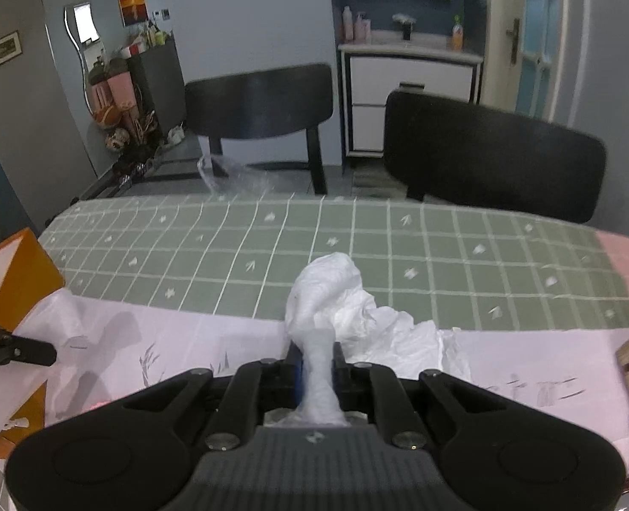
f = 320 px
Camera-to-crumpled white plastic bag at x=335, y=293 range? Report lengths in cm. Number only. 15.6
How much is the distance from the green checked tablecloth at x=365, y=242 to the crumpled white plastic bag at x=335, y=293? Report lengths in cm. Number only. 24.6
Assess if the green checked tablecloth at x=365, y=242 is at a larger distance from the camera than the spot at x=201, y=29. nope
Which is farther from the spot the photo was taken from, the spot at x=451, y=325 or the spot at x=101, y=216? spot at x=101, y=216
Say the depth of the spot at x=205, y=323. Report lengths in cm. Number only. 32.8
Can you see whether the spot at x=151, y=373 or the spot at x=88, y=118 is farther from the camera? spot at x=88, y=118
